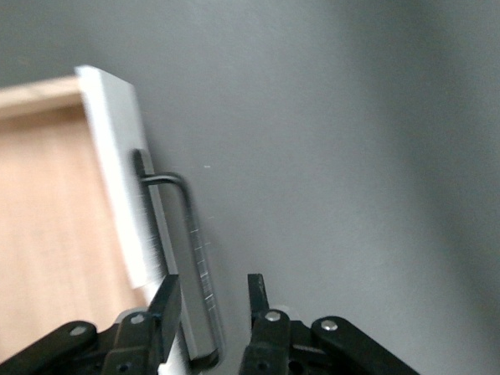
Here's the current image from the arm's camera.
<question>sideways move needed to align with the handle @ (203, 362)? I need it in inches. Answer in a sentence.</question>
<answer>The arm's lateral step to align the jaws with the handle @ (203, 362) is 0.5 in left.</answer>
<question>The handle @ (203, 362): still ahead of the fingertips after they advance 4 in in the direction they face?</question>
<answer>No</answer>
<question>In the camera on the hand, the handle @ (203, 362) is how much up or down from the gripper center line? I need it in inches. Answer in a sentence.</question>
<answer>Looking through the wrist camera, the vertical separation between the gripper's forward line and the handle @ (203, 362) is 3.1 in down.</answer>
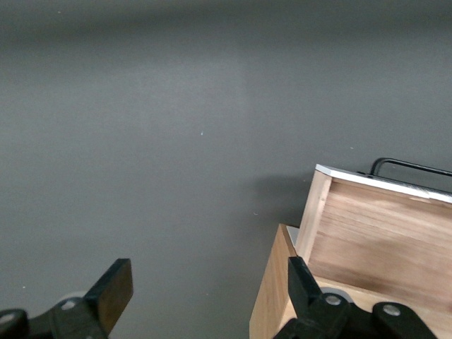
<question>sideways move needed to align with the long black bar handle? I need it in inches. Answer in a sentence.</question>
<answer>The arm's lateral step to align the jaws with the long black bar handle is 9.3 in right.</answer>
<question>The long black bar handle: still ahead of the fingertips after they advance 20 in in the direction they face?</question>
<answer>No</answer>
<question>In the camera on the hand, the long black bar handle is how much up or down from the gripper center line? I need it in inches. Answer in a sentence.</question>
<answer>Looking through the wrist camera, the vertical separation between the gripper's forward line and the long black bar handle is 2.2 in up.</answer>
